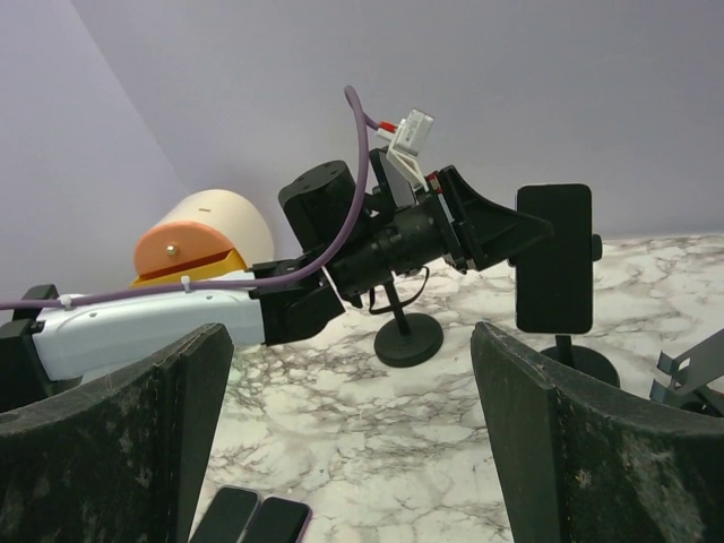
1. For the spot at pixel (533,155) and the spot at pixel (600,69), which is farther from the camera?
The spot at pixel (533,155) is the farther one.
2. what depth is the spot at pixel (684,48) at
Roughly is fine.
Somewhere near 579 mm.
3. How far away does the spot at pixel (167,274) sit from the point where this was shot? Roughly is fine.
859 mm.
4. If you measured straight from the spot at pixel (533,155) to the spot at pixel (167,274) with a ruler, what would you get? Roughly is fine.
Just about 703 mm.
5. Hey, which is nearer the camera, the spot at pixel (471,434) or the spot at pixel (26,455)?
Should be the spot at pixel (26,455).
6. Estimate the distance from the camera to the spot at pixel (647,321). Roughly is fine.
Around 595 mm.
7. Please determine how far apart the spot at pixel (471,434) and the spot at pixel (600,69) are. Roughly is fine.
I'd say 538 mm.
